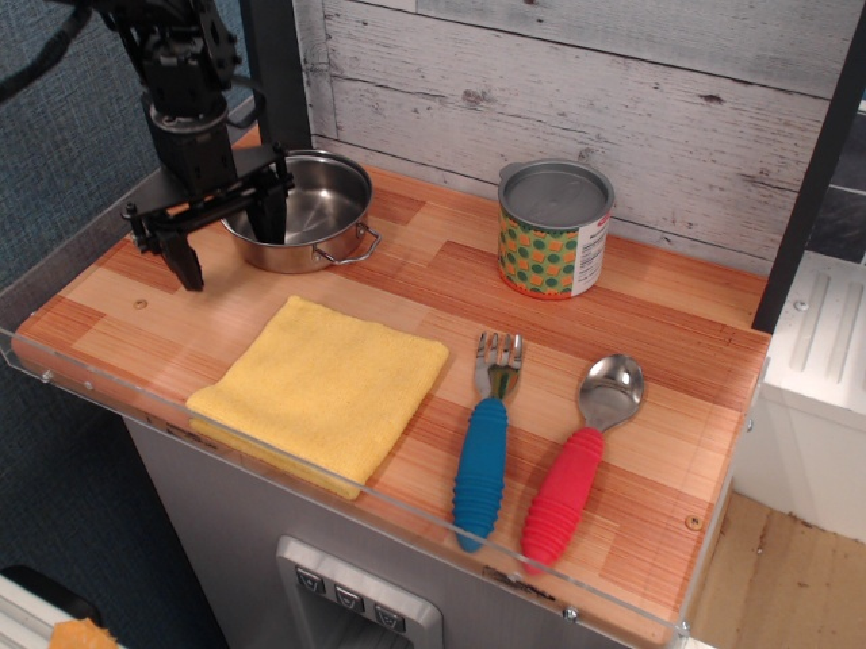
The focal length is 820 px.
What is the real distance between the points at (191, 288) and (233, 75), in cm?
13.0
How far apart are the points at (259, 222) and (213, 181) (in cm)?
5.9
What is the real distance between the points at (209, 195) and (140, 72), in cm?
7.5
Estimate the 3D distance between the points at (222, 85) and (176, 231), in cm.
8.7
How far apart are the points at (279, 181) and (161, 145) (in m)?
0.069
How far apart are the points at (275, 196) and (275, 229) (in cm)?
2.4
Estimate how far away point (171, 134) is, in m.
0.426
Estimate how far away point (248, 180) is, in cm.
49.5
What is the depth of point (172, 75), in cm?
40.9
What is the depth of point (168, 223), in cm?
46.2
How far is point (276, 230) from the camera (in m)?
0.508
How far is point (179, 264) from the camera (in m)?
0.474
